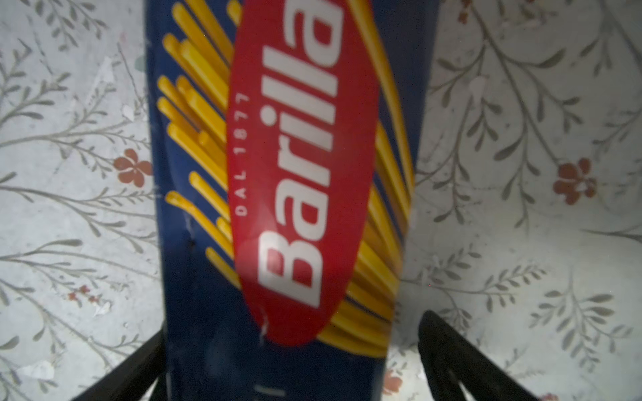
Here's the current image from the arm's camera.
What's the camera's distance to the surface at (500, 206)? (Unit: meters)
around 0.09 m

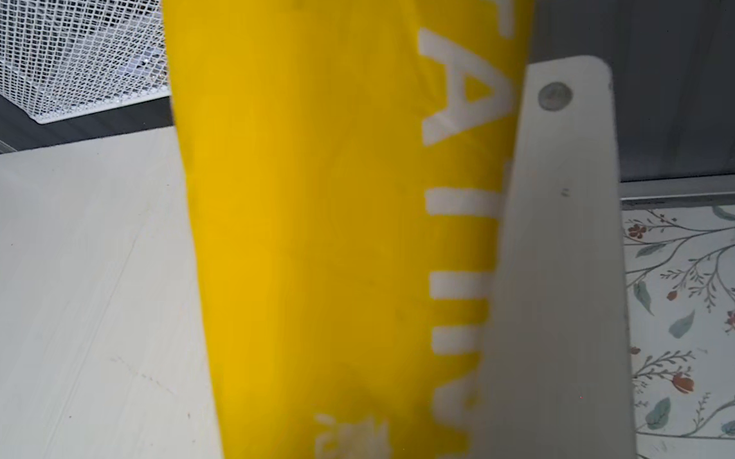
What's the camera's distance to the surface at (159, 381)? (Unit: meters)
around 0.19 m

